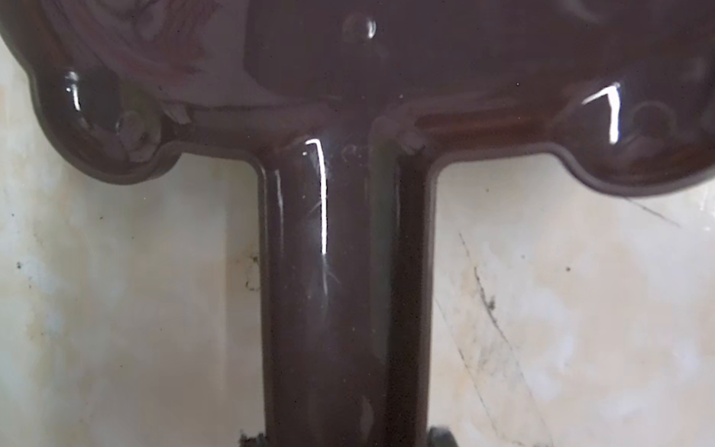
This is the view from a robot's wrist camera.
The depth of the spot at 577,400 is 12.8 centimetres.
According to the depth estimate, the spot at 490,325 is 12.7 centimetres from the camera.
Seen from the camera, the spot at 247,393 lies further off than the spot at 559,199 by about 2.9 centimetres.
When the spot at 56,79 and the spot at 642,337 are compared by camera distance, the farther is the spot at 642,337.
